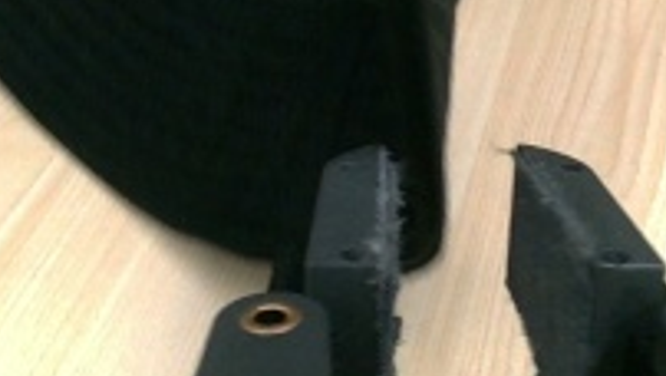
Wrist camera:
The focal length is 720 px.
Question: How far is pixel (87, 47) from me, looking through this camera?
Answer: The z-distance from the camera to pixel (87, 47) is 243 millimeters.

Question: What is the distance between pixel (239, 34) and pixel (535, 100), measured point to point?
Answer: Going straight from pixel (239, 34) to pixel (535, 100) covers 99 millimeters.

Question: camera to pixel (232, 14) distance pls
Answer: The depth of pixel (232, 14) is 242 millimeters.

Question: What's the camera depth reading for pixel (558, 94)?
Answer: From the viewpoint of this photo, pixel (558, 94) is 218 millimeters away.

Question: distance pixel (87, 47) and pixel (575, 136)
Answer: distance from pixel (87, 47) to pixel (575, 136) is roughly 160 millimeters

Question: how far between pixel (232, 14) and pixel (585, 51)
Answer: Measured in 3D, the distance from pixel (232, 14) to pixel (585, 51) is 118 millimeters.

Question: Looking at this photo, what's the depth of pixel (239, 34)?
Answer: From the viewpoint of this photo, pixel (239, 34) is 238 millimeters away.

